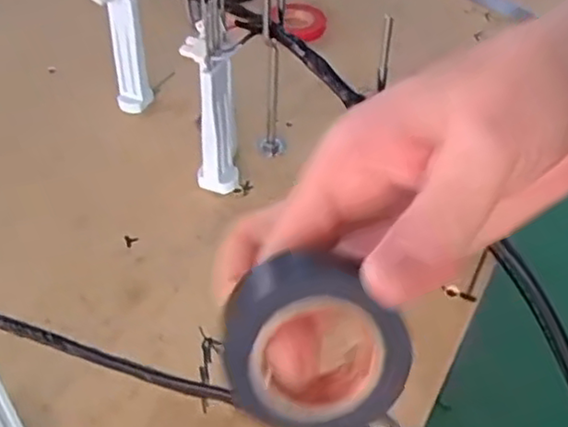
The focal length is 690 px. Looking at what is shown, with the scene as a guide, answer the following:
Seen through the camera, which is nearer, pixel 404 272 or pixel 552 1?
pixel 404 272

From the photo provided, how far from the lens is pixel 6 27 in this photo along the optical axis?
0.796 meters

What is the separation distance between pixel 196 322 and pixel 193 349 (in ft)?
0.057

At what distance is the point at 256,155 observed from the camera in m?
0.531

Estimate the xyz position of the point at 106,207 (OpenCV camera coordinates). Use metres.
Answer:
(-0.128, -0.004, 0.493)

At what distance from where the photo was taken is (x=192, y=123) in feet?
1.842

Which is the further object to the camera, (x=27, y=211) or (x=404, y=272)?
(x=27, y=211)

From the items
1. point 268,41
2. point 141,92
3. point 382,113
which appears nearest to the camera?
point 382,113

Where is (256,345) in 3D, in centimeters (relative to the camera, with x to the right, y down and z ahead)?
(-0.8, 3.6, 19.0)

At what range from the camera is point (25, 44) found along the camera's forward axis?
80.5 centimetres

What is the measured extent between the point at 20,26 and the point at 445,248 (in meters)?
0.740

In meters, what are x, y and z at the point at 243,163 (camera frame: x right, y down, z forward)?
(-0.031, -0.038, 0.525)

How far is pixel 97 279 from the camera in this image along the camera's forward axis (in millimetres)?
434

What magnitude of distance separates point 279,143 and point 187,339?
187 millimetres

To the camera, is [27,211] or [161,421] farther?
[27,211]

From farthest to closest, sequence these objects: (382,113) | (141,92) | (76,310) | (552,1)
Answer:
(552,1)
(141,92)
(76,310)
(382,113)

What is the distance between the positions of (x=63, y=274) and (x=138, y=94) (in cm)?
18.7

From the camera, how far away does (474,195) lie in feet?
0.640

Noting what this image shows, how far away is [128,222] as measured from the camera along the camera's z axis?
0.474m

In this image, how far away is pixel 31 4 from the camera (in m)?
0.801

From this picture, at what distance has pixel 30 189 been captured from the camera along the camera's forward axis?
49.5 cm

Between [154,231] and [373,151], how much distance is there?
0.283 meters

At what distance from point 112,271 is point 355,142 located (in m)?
0.273
